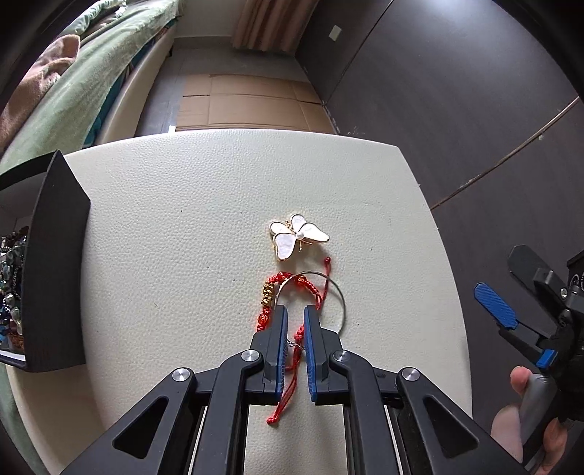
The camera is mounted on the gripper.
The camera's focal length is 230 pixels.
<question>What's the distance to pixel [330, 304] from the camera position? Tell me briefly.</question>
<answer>Judging by eye, pixel [330, 304] is 14.8 centimetres from the camera.</answer>
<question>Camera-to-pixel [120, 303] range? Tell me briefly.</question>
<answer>From the lens, pixel [120, 303] is about 10.5 centimetres away.</answer>
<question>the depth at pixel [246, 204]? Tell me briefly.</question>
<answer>The distance between the lens and pixel [246, 204] is 15.3 centimetres.</answer>
